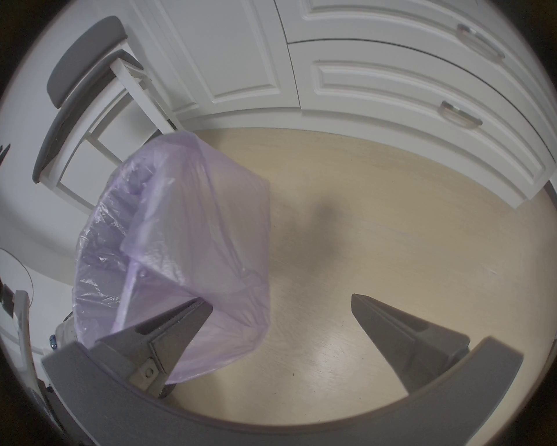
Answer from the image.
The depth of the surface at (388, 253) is 23.7 centimeters.
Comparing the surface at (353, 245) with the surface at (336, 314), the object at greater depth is the surface at (353, 245).
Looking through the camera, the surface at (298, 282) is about 26.2 centimeters away.
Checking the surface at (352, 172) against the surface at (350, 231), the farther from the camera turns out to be the surface at (352, 172).
